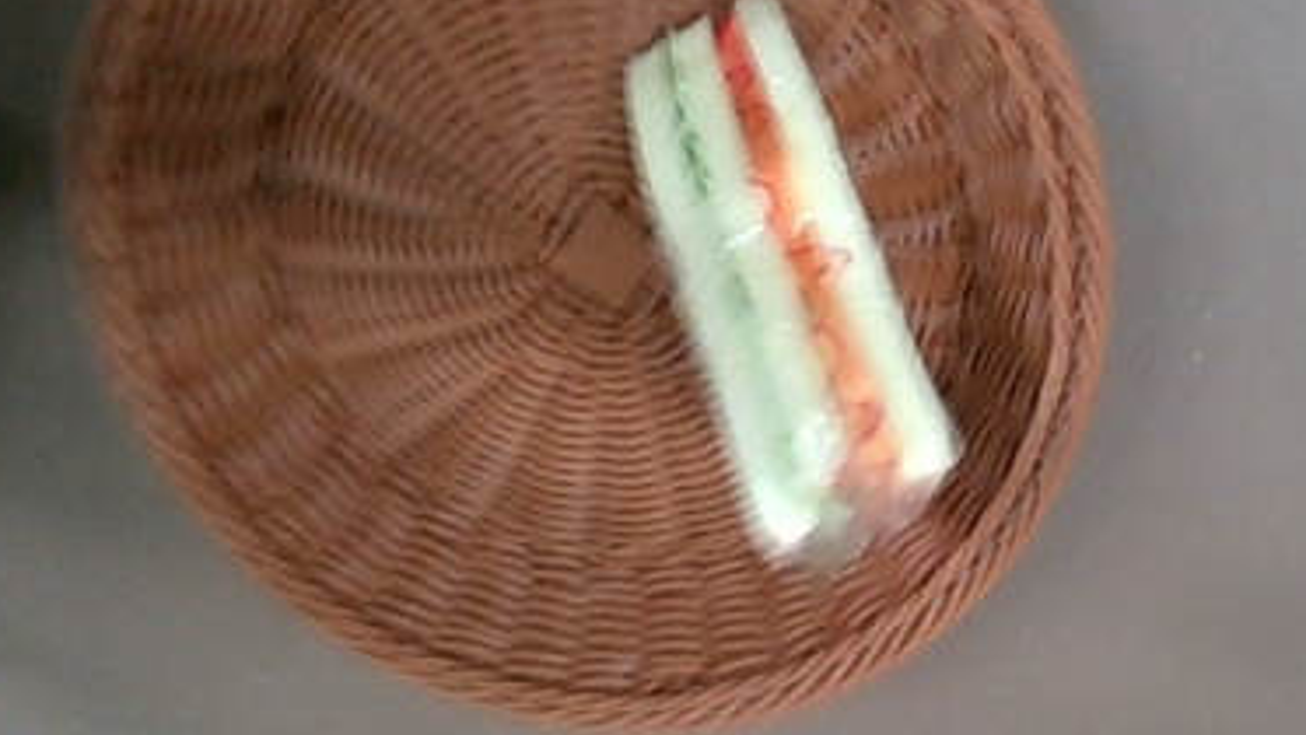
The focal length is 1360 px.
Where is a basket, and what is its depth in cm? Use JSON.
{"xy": [327, 292], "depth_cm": 41.6}
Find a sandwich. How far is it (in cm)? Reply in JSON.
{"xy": [782, 274], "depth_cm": 33.1}
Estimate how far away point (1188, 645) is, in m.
0.470
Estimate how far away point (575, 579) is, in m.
0.446
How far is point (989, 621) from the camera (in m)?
0.470
